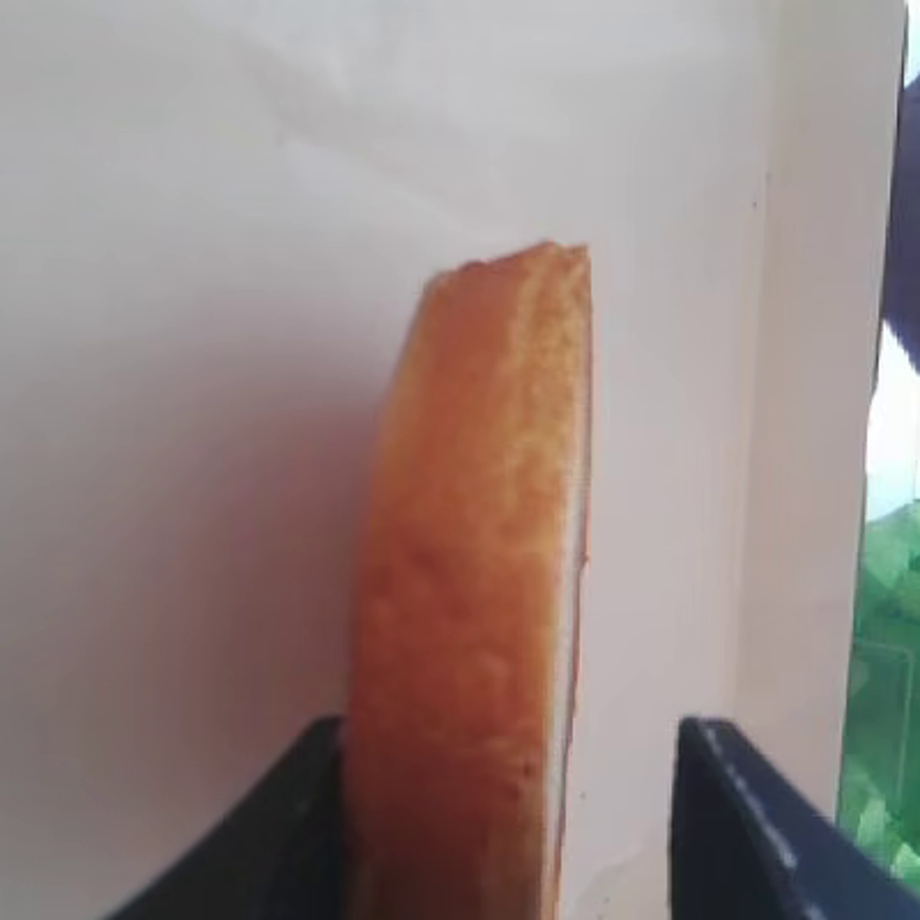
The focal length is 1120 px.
From the fingertips, the distance to the golden-brown bun slice comes to 4.1 cm.
